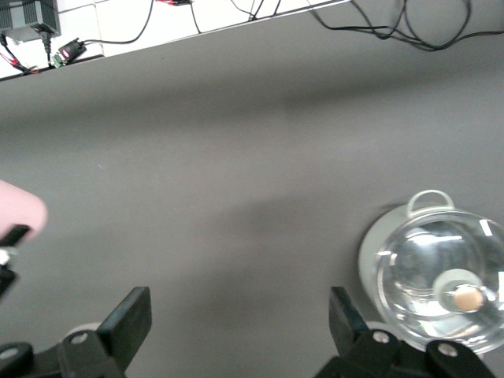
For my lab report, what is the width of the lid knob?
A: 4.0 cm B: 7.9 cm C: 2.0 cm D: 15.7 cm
A: 4.0 cm
